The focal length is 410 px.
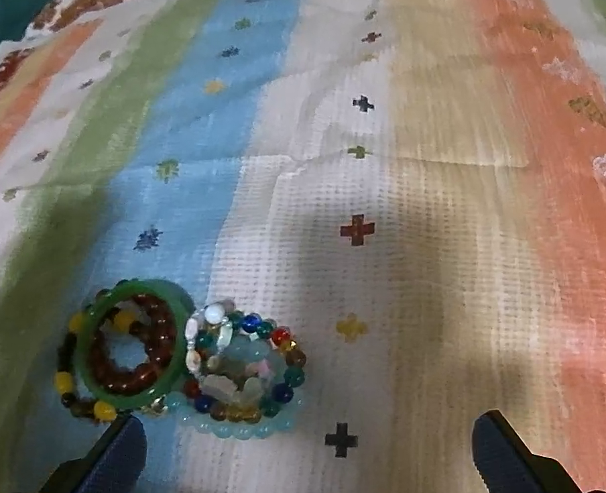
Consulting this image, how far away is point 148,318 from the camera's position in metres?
0.233

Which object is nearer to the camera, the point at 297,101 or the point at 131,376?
the point at 131,376

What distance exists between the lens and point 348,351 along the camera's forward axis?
0.199 metres

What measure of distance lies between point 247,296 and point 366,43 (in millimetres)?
267

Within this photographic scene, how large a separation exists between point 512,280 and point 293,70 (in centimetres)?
25.5

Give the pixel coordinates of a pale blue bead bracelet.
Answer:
[244, 430]

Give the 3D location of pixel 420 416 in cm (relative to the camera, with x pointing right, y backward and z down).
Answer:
(5.5, -17.5, 7.8)

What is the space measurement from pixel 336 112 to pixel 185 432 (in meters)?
0.237

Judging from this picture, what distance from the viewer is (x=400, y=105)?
29.1 cm

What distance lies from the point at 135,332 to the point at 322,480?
0.140m

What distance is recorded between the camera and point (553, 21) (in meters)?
0.362

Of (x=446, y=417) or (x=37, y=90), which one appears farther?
(x=37, y=90)

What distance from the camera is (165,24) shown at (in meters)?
0.468

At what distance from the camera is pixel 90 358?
223 millimetres

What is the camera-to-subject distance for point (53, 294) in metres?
0.259

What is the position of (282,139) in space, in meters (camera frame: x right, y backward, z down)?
(-0.015, -0.290, -0.077)

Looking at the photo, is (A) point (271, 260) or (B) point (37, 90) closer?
(A) point (271, 260)

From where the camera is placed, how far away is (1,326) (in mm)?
251
